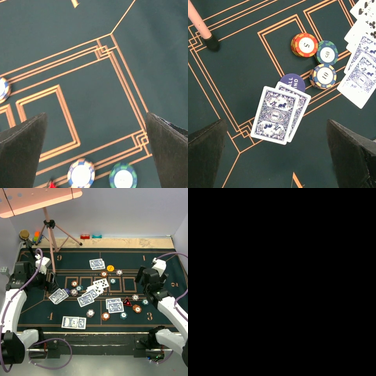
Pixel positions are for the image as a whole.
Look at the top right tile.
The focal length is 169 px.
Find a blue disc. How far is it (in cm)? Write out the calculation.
Pixel: (293, 81)
Endpoints: (283, 75), (305, 85)
Size in pixels = √((305 − 283)² + (85 − 75)²) = 24 px
Physical size ≈ 4.1 cm
Depth = focal length × physical size ÷ size in pixels = 169 × 4.1 ÷ 24 = 28.9 cm
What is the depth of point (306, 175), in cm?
29.6
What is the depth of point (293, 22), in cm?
29.4
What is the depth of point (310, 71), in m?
0.30
